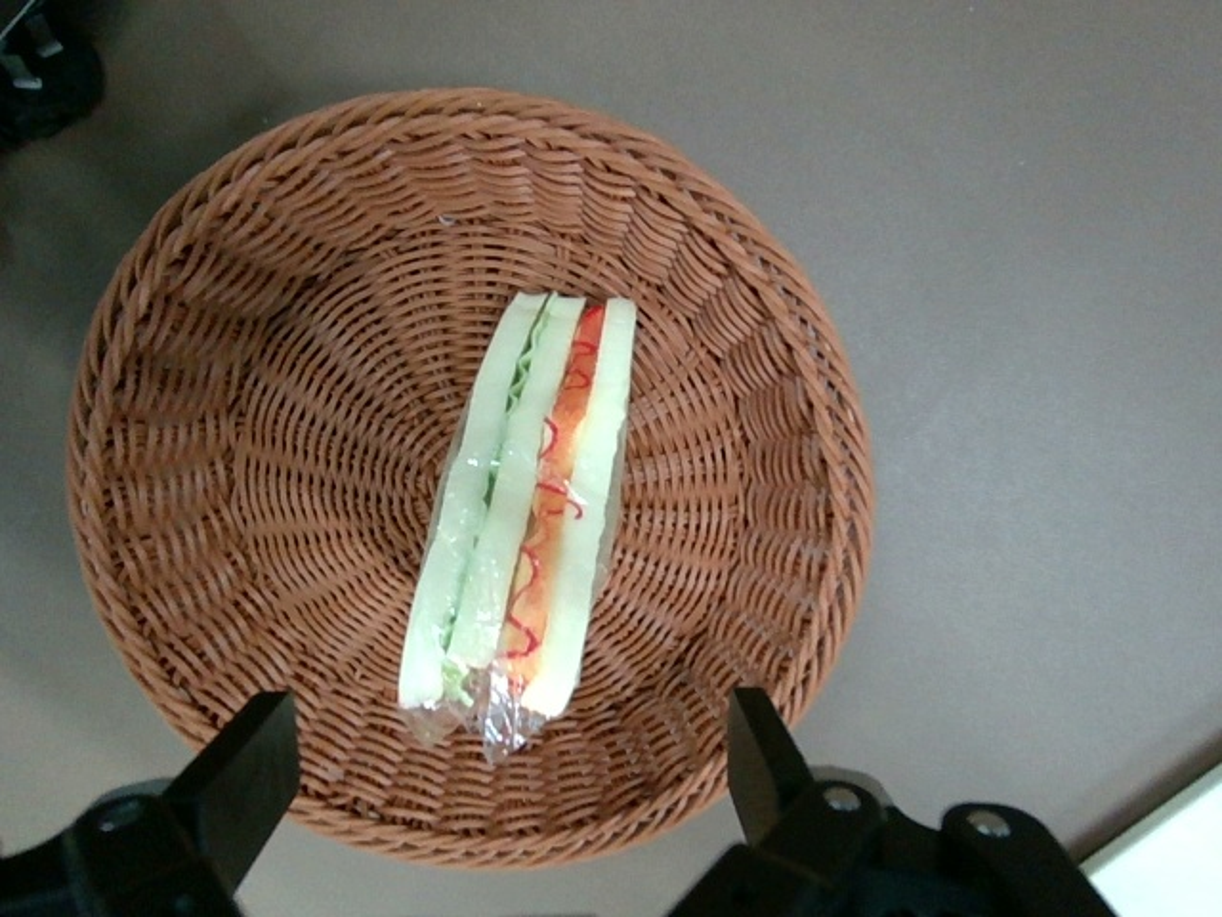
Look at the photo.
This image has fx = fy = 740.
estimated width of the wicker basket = 11.4 in
